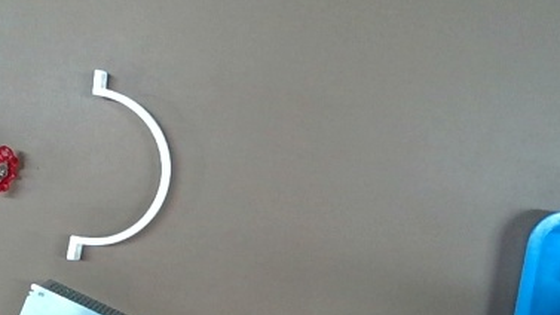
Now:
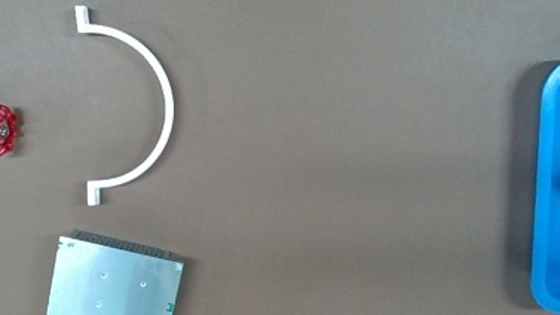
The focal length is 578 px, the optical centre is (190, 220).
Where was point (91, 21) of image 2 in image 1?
[107, 86]
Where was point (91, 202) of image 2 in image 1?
[70, 257]
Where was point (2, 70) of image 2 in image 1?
[14, 114]
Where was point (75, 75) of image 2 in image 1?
[82, 132]
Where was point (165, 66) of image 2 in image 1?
[169, 141]
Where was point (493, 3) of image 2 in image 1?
[494, 145]
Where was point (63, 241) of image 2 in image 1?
[34, 289]
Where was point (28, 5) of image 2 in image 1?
[53, 59]
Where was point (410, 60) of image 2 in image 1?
[406, 182]
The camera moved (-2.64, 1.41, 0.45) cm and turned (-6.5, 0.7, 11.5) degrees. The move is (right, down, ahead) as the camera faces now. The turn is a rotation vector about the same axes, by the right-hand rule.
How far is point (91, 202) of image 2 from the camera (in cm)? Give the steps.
Match in image 1: (70, 257)
Lens distortion: small
Without the rotation = (70, 257) rotated by (6.5, -0.7, -11.5) degrees = (66, 216)
Disparity in x = 66 − 91 = -25 px
Pixels from centre = 66 − 190 = -124 px
Depth = (focal length × move right − pixels from centre × move ahead) ÷ disparity = (578 × (-2.64) − (-124) × 0.45) ÷ (-25) = (-1525.92 − (-55.8)) ÷ (-25) = -1470.12 ÷ (-25) = 58.8 cm
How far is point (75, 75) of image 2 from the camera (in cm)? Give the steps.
Match in image 1: (82, 132)
Lens distortion: small
Without the rotation = (82, 132) rotated by (6.5, -0.7, -11.5) degrees = (50, 88)
Disparity in x = 50 − 75 = -25 px
Pixels from centre = 50 − 190 = -140 px
Depth = (focal length × move right − pixels from centre × move ahead) ÷ disparity = (578 × (-2.64) − (-140) × 0.45) ÷ (-25) = (-1525.92 − (-63)) ÷ (-25) = -1462.92 ÷ (-25) = 58.5 cm
